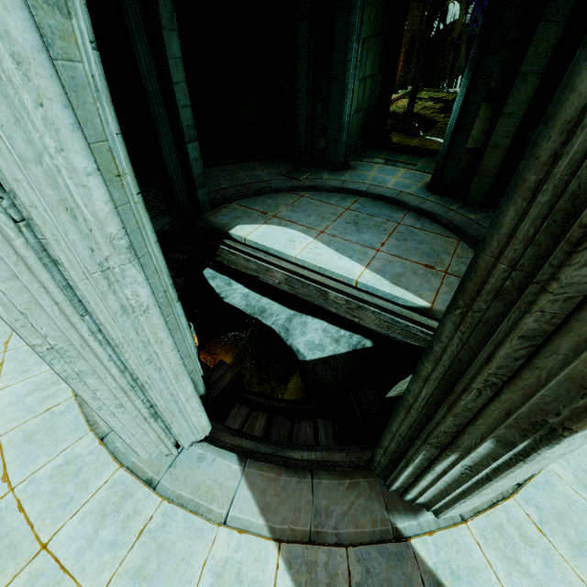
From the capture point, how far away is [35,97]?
4.45 ft

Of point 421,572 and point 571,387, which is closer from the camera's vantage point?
point 571,387

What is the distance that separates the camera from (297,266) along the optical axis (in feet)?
23.6

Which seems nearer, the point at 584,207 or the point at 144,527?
the point at 584,207

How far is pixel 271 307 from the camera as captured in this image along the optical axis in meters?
8.45

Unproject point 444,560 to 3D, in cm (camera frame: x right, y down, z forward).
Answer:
(159, 282, 310)

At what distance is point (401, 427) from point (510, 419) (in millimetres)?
1066

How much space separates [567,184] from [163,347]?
9.38 ft

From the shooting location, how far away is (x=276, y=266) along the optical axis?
7176 millimetres

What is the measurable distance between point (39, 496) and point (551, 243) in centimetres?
540

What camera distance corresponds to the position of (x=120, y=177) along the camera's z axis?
7.06 feet

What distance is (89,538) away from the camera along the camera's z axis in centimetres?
322

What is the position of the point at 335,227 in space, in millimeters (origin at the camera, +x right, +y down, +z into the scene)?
(1163, -1828, 8180)

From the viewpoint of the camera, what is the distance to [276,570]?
3.04 meters

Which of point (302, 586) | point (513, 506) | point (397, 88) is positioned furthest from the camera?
point (397, 88)

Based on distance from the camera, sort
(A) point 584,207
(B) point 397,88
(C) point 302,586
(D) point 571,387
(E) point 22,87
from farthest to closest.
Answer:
(B) point 397,88 > (C) point 302,586 > (D) point 571,387 > (E) point 22,87 > (A) point 584,207

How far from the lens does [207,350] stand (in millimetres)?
17047

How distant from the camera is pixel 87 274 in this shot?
6.27 feet

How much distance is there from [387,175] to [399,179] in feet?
1.60

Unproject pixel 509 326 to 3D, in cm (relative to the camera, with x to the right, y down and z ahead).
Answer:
(114, 17, 155)

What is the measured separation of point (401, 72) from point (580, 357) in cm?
3644

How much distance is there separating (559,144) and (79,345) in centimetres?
303
